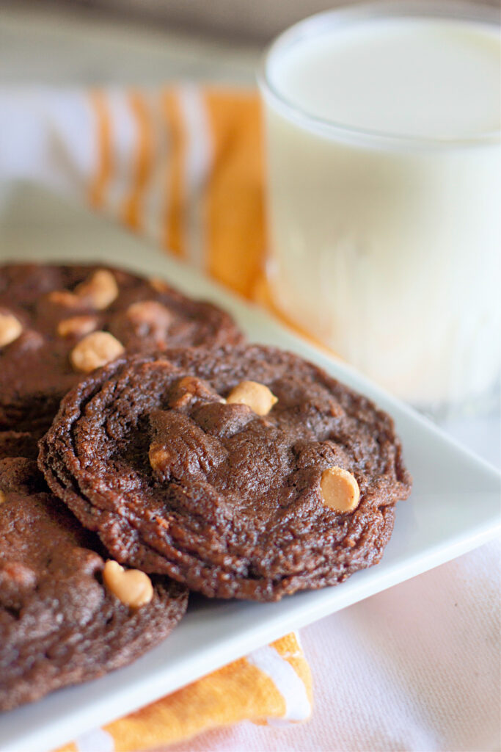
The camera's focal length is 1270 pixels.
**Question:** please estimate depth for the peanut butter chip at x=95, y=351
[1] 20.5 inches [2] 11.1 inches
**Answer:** [2]

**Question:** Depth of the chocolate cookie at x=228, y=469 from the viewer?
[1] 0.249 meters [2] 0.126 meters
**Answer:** [1]

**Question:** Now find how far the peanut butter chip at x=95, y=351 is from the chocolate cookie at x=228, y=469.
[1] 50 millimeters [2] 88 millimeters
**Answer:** [1]

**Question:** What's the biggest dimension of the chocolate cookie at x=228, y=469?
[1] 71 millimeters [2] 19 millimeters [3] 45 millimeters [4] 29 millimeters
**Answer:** [1]

